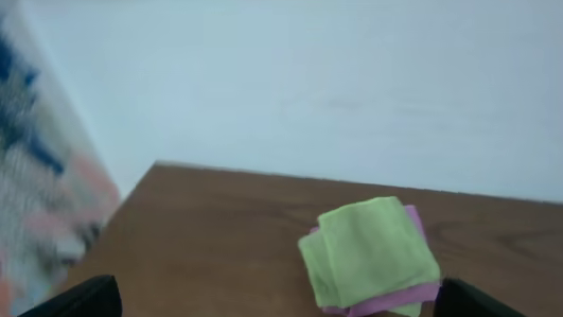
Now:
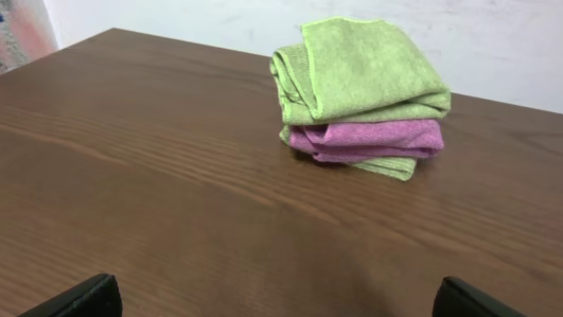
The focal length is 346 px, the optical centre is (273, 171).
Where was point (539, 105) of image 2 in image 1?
[526, 192]
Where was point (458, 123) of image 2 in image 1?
[452, 235]
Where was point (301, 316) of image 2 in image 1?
out of view
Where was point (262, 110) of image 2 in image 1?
[294, 251]
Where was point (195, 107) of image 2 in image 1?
[242, 258]
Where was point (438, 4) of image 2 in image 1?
[425, 127]
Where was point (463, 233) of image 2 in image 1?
out of view
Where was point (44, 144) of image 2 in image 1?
out of view
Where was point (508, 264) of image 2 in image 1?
out of view
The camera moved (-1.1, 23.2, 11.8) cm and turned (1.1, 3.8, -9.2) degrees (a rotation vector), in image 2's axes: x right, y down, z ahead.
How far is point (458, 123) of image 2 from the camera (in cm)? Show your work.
In image 1: (452, 235)
Lens distortion: small
Without the rotation = (452, 235) rotated by (-1.1, -3.8, 9.2) degrees = (412, 265)
Parallax in y = 265 − 123 = 142 px
Pixels from centre = 265 − 171 = 94 px
Depth = (focal length × move down − pixels from centre × move ahead) / parallax = (346 × 23.2 − 94 × 11.8) / 142 = (8027.2 − 1109.2) / 142 = 6918 / 142 = 48.7 cm
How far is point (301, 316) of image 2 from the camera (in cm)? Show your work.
In image 1: out of view, so can't triangulate
Depth ≈ 24.7 cm
